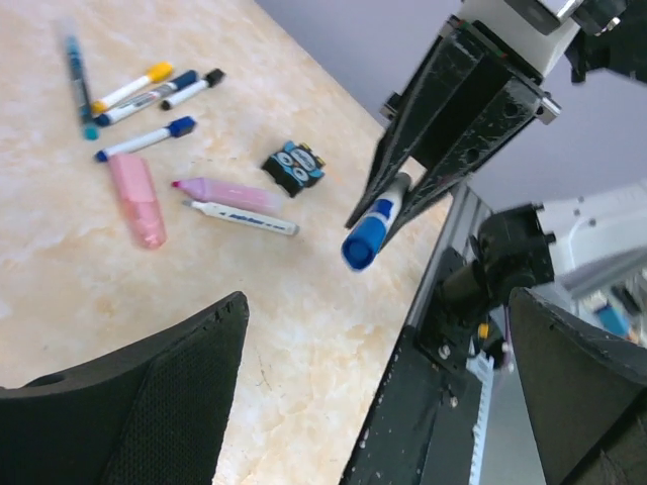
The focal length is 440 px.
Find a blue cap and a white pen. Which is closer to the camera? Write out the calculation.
Blue cap: at (360, 248), depth: about 19.0 cm
White pen: at (233, 214), depth: about 39.2 cm
Compare the depths: 19.0 < 39.2
Closer: blue cap
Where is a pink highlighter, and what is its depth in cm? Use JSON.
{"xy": [131, 174], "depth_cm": 34.2}
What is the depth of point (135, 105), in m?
0.390
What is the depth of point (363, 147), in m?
0.635
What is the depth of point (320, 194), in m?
0.508
